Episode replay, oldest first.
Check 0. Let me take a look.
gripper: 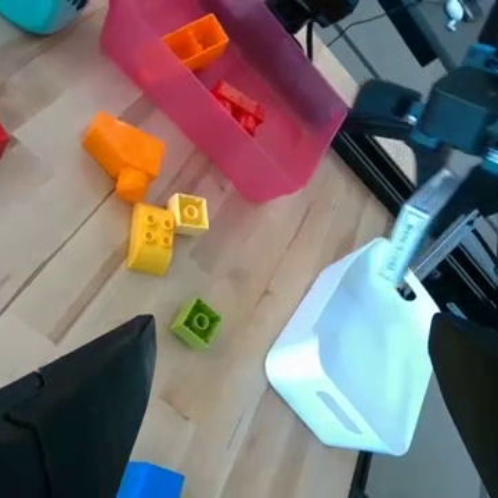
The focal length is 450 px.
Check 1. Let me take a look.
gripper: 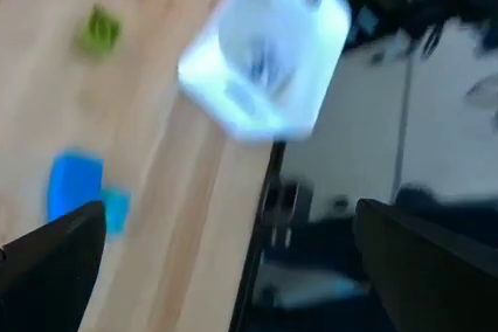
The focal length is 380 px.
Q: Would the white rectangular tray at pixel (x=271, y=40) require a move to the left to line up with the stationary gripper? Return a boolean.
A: true
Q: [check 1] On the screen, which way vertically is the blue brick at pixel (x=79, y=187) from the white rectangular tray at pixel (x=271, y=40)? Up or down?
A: down
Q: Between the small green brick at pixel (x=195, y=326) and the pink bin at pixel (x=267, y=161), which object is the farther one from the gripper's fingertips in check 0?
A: the pink bin
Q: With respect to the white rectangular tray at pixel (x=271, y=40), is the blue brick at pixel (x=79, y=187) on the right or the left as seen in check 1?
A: left
